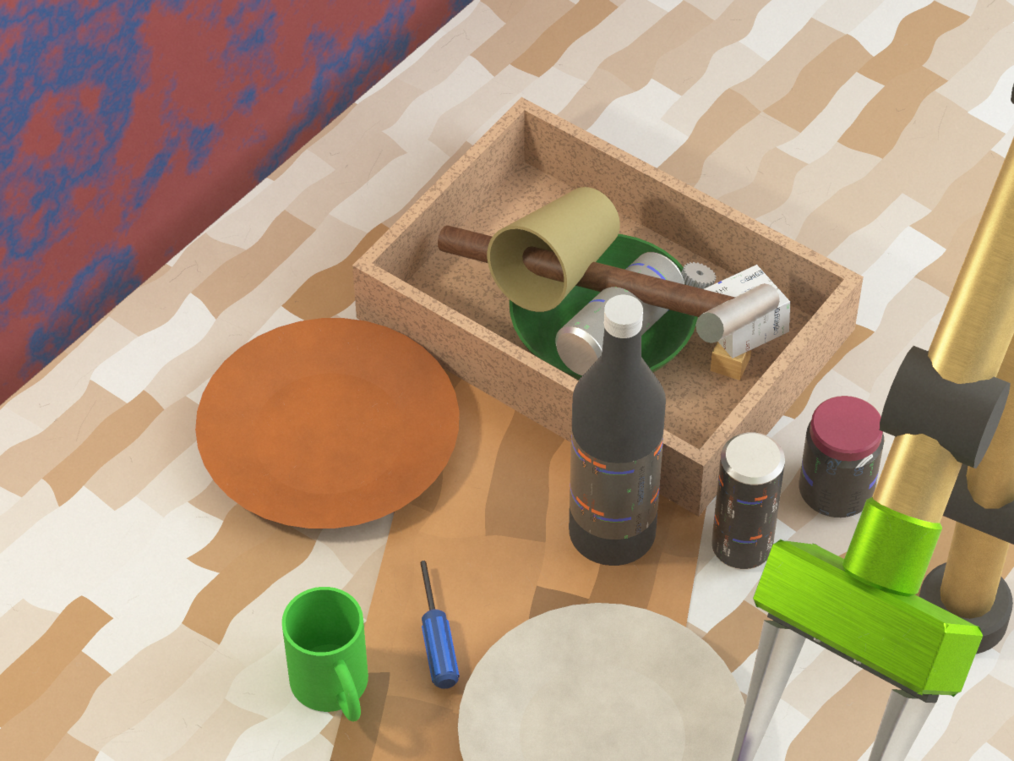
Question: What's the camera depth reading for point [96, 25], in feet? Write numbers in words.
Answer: seven feet

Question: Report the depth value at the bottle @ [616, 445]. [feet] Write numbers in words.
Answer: seven feet

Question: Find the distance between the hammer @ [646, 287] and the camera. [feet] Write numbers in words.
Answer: eight feet

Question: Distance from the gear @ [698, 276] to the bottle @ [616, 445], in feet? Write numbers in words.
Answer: one foot

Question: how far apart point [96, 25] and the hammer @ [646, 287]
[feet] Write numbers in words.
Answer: two feet

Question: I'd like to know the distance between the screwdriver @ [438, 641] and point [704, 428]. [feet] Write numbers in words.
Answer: one foot

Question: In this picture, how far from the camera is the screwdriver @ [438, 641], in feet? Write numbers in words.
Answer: seven feet

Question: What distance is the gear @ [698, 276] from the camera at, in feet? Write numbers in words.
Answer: eight feet

